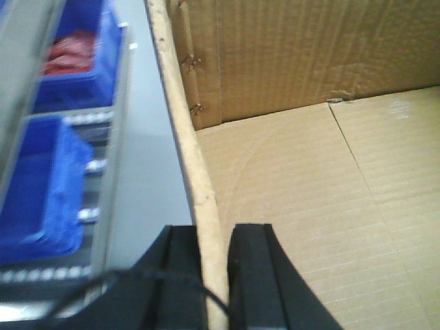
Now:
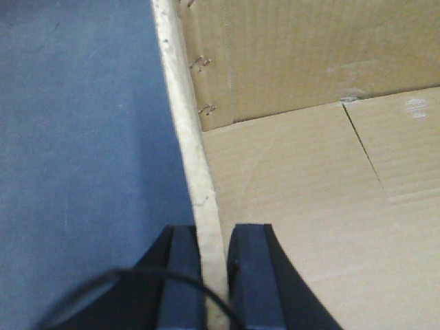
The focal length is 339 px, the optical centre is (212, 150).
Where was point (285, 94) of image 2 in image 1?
[274, 95]
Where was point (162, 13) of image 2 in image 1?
[157, 11]
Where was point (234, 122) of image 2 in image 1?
[222, 122]
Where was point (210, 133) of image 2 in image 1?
[198, 133]
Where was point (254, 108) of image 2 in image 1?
[242, 108]
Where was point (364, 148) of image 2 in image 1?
[349, 148]
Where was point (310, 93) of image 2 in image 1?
[298, 94]
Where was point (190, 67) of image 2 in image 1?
[180, 67]
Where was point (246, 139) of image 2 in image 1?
[235, 140]
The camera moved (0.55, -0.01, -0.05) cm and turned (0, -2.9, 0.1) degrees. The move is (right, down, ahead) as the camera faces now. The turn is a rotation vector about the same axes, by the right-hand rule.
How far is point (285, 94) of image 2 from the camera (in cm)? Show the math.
Same point in image 1: (274, 95)
Lens distortion: small
Corrected for the turn = (274, 95) rotated by (0, 2.9, -0.1) degrees = (292, 94)
Parallax in x = 292 - 285 = 7 px, too small to triangulate
Depth by eye ≈ 31.4 cm
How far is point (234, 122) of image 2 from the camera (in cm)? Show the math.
Same point in image 1: (222, 122)
Lens distortion: small
Corrected for the turn = (222, 122) rotated by (0, 2.9, -0.1) degrees = (239, 122)
Parallax in x = 239 - 234 = 5 px, too small to triangulate
Depth by eye ≈ 33.7 cm
